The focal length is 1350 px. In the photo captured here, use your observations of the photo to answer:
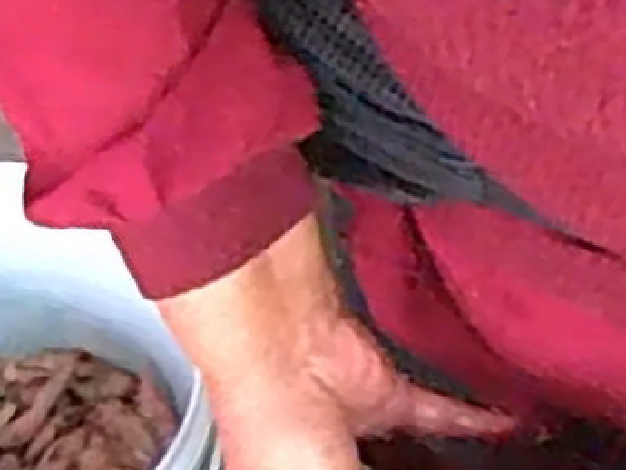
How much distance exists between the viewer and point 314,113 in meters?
0.452

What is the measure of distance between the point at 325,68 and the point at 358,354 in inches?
4.15

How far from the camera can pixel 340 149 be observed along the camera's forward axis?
0.467m

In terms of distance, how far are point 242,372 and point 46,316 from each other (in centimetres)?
72.8

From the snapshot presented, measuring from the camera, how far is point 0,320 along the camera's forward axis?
3.728 ft

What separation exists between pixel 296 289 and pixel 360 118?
0.062m

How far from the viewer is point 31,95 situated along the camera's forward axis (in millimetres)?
435

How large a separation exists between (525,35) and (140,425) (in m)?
0.939

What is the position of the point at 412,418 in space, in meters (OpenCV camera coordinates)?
(0.038, 0.070, 0.516)

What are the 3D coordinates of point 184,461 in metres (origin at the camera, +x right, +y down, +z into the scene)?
(-0.086, 0.152, 0.895)

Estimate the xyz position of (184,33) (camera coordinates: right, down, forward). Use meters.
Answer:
(-0.040, -0.063, 0.421)

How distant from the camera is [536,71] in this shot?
26.5 centimetres

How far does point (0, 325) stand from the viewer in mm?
1143

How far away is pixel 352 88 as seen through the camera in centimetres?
44.0

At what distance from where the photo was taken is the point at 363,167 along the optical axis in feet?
1.547

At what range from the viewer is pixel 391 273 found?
55.7 centimetres

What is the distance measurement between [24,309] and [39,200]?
705mm
